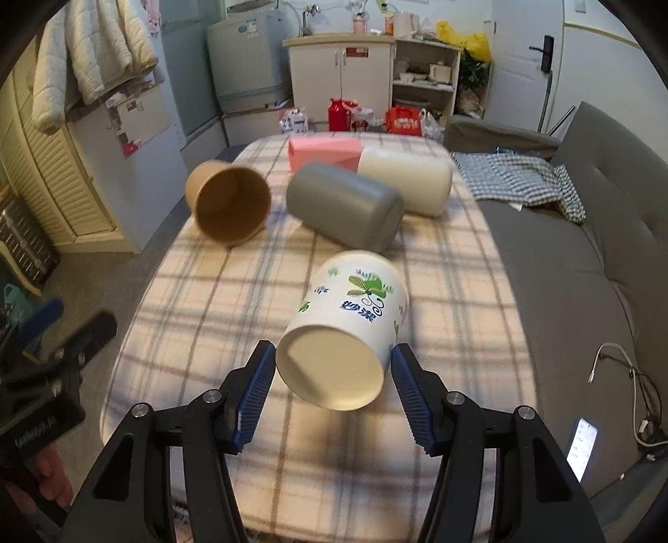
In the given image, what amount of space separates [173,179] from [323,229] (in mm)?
1461

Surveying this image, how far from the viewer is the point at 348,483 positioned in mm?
134

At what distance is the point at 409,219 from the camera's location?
0.290 metres

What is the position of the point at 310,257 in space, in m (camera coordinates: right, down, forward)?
(-0.024, -0.023, 0.259)

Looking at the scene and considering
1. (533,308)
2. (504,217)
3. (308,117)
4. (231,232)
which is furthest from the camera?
(308,117)

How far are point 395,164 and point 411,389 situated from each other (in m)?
0.238

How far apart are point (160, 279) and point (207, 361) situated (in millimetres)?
130

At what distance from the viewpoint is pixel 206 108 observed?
1.414 metres

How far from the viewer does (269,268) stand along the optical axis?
0.826 feet

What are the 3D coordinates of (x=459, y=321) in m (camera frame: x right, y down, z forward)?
(0.110, 0.036, 0.206)

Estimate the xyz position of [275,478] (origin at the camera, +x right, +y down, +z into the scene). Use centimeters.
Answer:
(-4.1, 13.7, 13.6)

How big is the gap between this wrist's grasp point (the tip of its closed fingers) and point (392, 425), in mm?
83

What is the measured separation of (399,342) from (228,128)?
84.11 inches

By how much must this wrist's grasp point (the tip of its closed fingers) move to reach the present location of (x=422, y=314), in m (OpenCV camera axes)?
(0.075, -0.007, 0.084)

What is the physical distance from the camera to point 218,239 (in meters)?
0.256

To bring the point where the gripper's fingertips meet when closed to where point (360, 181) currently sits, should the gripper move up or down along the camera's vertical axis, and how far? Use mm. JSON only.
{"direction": "up", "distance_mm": 127}

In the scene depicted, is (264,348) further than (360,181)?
No

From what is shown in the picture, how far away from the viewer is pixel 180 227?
3.797ft

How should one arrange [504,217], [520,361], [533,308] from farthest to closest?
[504,217] → [533,308] → [520,361]

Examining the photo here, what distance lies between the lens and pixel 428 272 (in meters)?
0.241

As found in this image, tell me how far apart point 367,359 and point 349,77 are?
194.0 centimetres

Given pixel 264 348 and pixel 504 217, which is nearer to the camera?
pixel 264 348

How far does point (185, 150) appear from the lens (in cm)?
131.1

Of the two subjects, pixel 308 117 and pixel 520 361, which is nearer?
pixel 520 361

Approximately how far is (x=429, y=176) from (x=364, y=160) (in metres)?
0.074

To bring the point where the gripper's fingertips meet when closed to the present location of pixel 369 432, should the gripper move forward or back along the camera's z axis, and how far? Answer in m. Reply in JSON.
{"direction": "forward", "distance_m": 0.028}

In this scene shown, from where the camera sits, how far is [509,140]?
0.766m
